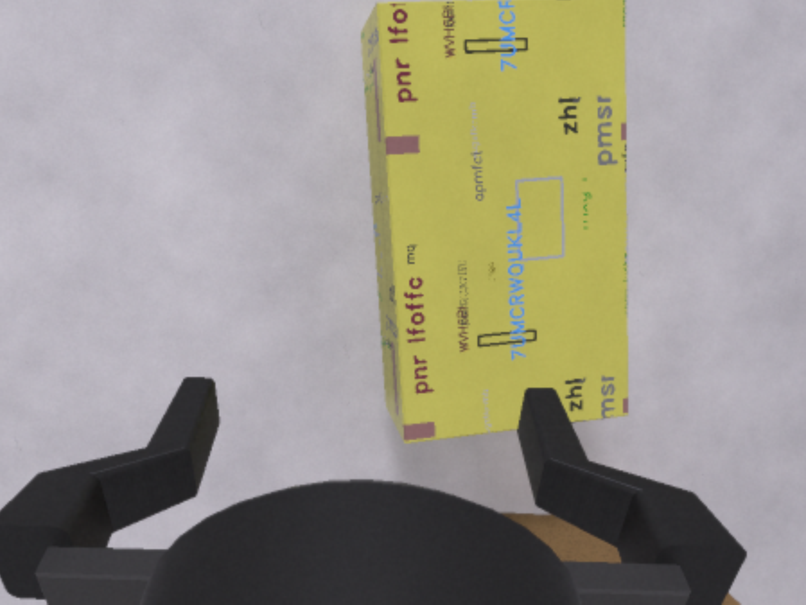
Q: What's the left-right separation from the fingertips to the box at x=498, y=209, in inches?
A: It's 1.9 in to the right.
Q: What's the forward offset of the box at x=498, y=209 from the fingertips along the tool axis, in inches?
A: 4.6 in ahead.
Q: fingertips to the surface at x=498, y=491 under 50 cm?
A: Yes
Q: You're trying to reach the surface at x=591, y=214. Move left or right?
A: Right, I think.
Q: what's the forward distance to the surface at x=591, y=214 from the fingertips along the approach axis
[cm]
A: 12.1 cm from the fingertips.
